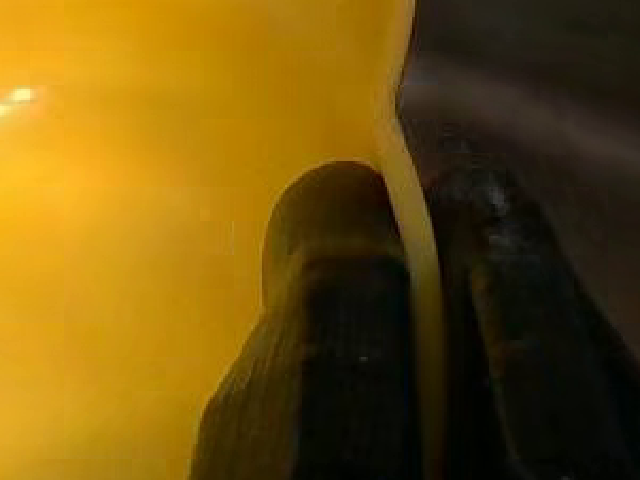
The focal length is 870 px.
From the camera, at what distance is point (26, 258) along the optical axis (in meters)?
0.15

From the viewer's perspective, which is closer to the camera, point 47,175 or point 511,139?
point 47,175

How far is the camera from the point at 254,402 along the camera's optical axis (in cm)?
6.7

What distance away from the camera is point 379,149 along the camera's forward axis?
8.7 centimetres

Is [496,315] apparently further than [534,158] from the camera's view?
No

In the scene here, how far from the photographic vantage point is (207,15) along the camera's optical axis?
13.3 centimetres

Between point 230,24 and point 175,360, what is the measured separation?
53 millimetres

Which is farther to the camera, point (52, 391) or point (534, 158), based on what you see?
point (534, 158)

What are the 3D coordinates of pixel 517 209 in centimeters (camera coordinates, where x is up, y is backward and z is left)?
(0.3, -8.0, -1.9)

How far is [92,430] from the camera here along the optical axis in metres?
0.14

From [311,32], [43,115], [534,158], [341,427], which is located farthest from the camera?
[534,158]

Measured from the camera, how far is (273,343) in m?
0.07

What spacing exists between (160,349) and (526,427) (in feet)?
0.29

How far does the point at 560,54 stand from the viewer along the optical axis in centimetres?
40.3

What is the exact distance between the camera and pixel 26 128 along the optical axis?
148 millimetres

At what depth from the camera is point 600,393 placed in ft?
0.21

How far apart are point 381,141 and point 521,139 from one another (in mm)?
359

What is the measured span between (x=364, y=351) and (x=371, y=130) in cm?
3.4

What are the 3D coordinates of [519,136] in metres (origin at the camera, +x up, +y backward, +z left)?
(0.053, -0.432, -0.102)

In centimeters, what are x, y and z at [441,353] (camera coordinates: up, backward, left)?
(-1.0, -7.5, -1.1)

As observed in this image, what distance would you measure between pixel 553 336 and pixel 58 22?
0.338 ft

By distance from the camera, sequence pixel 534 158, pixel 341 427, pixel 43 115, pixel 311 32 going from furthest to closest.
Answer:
pixel 534 158 → pixel 43 115 → pixel 311 32 → pixel 341 427

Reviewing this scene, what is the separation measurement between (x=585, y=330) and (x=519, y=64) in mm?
378
